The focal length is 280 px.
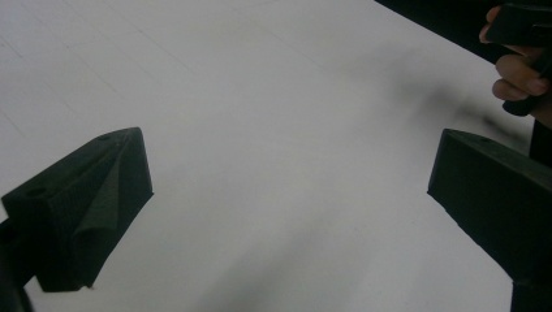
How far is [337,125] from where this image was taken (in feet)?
0.80

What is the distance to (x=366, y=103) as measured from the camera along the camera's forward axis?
0.28 m

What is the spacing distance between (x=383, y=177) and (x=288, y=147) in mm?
77

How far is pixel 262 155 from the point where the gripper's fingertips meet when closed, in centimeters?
9.3

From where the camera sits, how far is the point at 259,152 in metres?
0.20

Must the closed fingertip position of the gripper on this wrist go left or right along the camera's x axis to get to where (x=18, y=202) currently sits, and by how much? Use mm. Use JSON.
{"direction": "left", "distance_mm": 51}

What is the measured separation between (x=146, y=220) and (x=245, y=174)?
6.4 cm

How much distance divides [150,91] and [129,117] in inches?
1.20

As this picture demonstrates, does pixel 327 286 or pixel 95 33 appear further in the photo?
pixel 95 33

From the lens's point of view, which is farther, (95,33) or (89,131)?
(95,33)

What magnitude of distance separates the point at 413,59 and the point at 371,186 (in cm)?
25.6

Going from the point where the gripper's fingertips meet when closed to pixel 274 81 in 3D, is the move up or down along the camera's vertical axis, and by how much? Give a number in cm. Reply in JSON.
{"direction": "up", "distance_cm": 6.4}

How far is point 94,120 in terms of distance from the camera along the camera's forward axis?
0.18 meters

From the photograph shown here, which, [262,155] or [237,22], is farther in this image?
[237,22]

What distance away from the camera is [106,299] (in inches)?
4.82

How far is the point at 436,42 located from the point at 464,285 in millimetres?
407

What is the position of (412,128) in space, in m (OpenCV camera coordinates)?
(0.131, -0.027, 0.271)

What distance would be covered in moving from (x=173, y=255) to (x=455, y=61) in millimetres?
457

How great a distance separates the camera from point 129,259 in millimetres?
135

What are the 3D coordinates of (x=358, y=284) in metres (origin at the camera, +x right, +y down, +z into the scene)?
(0.046, 0.072, 0.158)

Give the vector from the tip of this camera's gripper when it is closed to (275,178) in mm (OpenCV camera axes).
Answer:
(-5, 20, 82)

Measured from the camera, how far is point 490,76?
1.354 ft

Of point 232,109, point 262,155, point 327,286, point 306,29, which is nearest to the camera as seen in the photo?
point 327,286

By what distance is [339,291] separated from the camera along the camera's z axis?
0.15m

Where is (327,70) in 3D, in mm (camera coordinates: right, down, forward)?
(54, -90, 297)

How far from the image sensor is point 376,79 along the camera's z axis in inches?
12.36

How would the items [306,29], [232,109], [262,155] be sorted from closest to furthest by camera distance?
1. [262,155]
2. [232,109]
3. [306,29]
